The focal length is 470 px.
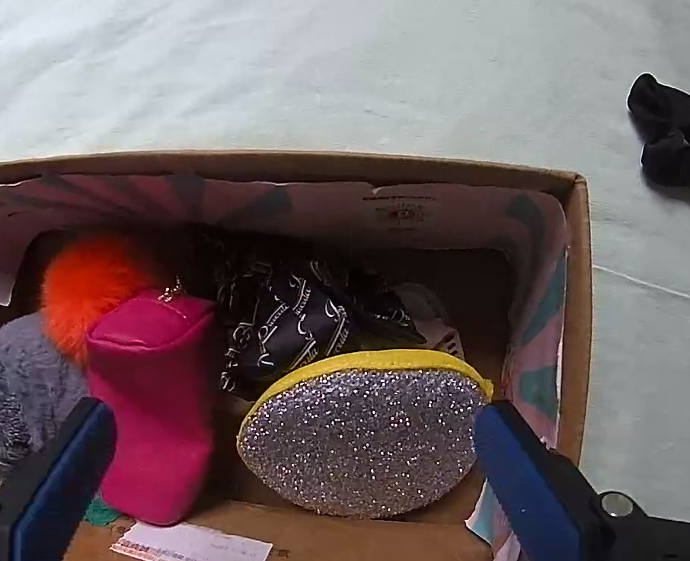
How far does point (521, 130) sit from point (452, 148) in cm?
3.9

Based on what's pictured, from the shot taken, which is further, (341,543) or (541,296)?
(341,543)

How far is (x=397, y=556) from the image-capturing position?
6.82 inches

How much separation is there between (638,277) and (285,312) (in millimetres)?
174

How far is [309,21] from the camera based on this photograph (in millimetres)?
247

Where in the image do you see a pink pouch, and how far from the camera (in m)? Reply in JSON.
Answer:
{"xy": [153, 413], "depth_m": 0.170}

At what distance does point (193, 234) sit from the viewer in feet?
0.687

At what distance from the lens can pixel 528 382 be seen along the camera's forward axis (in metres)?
0.158

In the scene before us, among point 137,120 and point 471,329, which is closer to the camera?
point 471,329

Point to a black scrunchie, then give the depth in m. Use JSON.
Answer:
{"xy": [680, 139], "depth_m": 0.186}

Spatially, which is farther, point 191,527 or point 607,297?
point 607,297

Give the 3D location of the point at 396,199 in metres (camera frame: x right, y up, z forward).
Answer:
(0.017, 0.027, 0.153)

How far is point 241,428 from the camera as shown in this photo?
0.163 m

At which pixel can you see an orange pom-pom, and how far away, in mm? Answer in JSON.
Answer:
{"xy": [84, 291], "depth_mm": 187}

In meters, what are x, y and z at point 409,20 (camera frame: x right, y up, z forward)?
(0.040, 0.148, 0.238)

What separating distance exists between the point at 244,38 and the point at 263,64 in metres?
0.026

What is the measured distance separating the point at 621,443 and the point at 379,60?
0.773 feet

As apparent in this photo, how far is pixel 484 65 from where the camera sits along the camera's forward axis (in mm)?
228

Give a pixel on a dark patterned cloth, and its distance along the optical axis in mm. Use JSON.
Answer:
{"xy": [292, 322], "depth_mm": 163}

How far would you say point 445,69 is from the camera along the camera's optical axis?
231 mm

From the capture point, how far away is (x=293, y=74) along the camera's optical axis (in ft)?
0.801
